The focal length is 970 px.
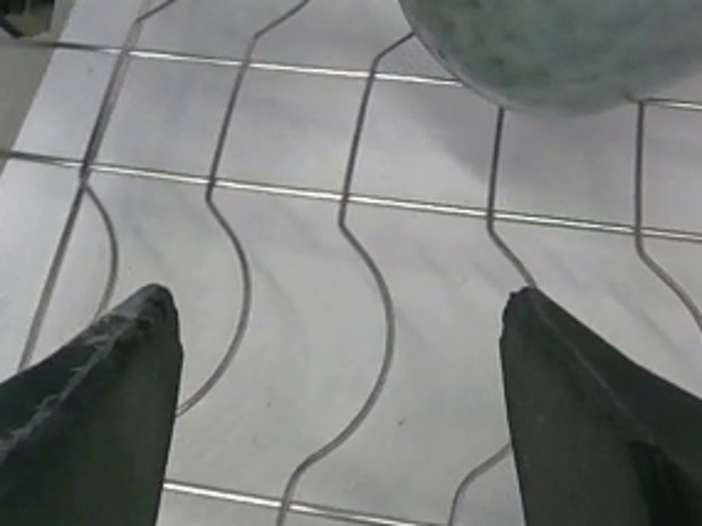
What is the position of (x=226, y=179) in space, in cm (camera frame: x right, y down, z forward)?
(-4.2, -2.8, 32.1)

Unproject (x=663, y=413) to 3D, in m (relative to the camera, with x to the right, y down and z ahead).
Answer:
(0.031, 0.015, 0.095)

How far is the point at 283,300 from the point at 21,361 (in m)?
0.08

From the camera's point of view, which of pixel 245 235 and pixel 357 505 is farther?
pixel 245 235

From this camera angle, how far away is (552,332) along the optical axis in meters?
0.12

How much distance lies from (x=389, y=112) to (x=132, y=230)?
0.10 m

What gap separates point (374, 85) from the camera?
332mm

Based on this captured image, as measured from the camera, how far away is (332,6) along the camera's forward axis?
35.0cm

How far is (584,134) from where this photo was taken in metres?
0.31

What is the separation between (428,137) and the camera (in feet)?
1.05

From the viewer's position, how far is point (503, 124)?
31.9 centimetres

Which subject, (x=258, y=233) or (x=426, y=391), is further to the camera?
(x=258, y=233)

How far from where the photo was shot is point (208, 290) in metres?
0.30

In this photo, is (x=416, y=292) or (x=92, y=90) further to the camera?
(x=92, y=90)

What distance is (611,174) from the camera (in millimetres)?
307

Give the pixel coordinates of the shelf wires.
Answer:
(297, 188)

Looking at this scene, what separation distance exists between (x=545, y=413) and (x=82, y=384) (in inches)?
2.13

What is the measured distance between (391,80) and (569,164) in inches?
2.70
